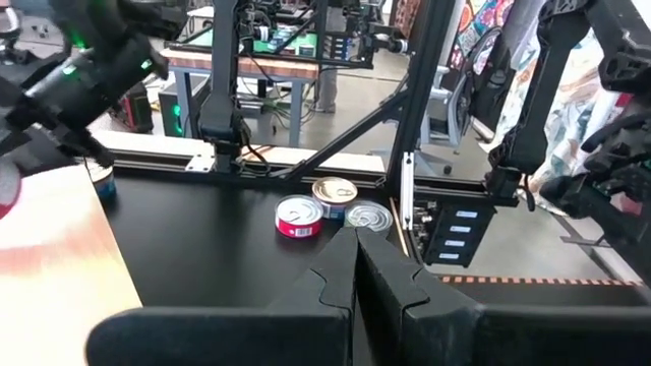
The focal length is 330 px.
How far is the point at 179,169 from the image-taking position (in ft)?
2.31

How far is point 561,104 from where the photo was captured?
2.33m

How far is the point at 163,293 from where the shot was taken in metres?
0.46

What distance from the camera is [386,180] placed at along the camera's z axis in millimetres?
711

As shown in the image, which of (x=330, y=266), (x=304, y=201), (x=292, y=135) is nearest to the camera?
(x=330, y=266)

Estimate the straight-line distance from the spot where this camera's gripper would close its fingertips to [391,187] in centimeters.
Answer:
61.0

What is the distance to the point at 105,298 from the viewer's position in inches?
11.14

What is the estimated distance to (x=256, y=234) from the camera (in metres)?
0.58

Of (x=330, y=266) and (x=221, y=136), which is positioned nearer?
(x=330, y=266)

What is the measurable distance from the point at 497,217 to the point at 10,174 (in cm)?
240.3

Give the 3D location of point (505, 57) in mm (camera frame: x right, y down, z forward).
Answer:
(1035, -748, 1904)

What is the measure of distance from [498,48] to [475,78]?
211 millimetres

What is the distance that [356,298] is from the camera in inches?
3.54

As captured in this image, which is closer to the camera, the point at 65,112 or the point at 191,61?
the point at 65,112

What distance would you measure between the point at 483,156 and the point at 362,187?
268.1cm

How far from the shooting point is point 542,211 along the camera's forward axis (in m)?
2.33

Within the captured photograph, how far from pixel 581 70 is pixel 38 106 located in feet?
9.20

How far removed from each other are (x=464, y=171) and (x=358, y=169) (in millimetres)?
2213

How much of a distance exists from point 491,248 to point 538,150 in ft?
4.77

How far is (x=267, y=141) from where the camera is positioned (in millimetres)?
2619

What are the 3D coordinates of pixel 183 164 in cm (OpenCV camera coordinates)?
(-32.7, -4.9, 74.6)

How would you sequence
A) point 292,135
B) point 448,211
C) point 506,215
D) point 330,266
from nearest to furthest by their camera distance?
1. point 330,266
2. point 448,211
3. point 292,135
4. point 506,215

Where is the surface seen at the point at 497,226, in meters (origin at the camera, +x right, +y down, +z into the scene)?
(1.105, 0.263, 2.127)

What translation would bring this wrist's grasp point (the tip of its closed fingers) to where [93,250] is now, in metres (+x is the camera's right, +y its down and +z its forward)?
(-0.244, 0.046, 0.216)

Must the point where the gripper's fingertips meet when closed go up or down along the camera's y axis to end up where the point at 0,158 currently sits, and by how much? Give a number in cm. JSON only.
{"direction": "up", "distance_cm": 4.7}

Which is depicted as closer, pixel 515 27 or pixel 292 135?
pixel 292 135

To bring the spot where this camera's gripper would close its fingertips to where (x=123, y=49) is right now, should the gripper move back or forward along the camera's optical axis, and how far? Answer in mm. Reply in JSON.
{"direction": "forward", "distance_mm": 223}
